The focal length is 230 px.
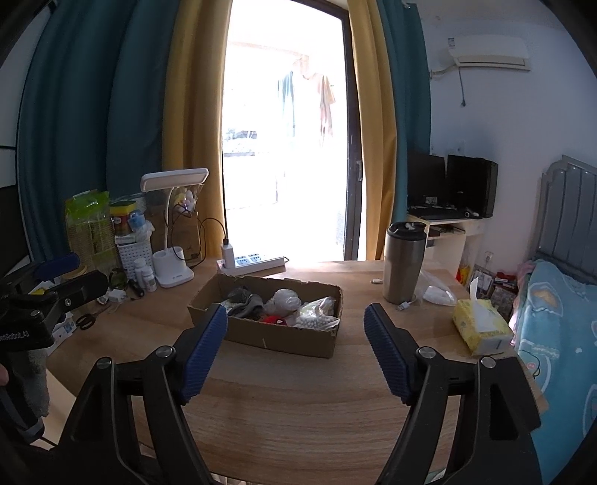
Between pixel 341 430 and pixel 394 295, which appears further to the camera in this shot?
pixel 394 295

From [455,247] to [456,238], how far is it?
0.073 m

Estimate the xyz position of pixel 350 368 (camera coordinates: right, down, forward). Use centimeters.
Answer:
(8.5, 19.1, 31.1)

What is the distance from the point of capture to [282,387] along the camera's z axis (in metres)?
0.283

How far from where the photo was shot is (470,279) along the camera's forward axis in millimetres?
1614

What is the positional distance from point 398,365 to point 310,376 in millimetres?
273

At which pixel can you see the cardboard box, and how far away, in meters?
(283, 341), 0.334 meters

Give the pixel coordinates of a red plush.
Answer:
(274, 319)

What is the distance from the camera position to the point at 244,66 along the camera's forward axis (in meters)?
1.339

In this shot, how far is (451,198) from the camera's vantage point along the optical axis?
154.2cm

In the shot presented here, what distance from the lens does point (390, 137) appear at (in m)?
1.002

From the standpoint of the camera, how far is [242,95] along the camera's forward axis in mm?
1406

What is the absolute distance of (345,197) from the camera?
1.425m

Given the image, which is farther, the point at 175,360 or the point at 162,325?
the point at 162,325

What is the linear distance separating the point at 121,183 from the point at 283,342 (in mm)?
762

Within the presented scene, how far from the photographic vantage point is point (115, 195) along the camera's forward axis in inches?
24.52

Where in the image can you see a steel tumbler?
(403,261)

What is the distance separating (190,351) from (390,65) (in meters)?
1.406

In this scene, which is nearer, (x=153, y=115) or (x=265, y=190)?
(x=153, y=115)

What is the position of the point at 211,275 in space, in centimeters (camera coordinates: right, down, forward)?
(-23.2, 8.8, 60.6)
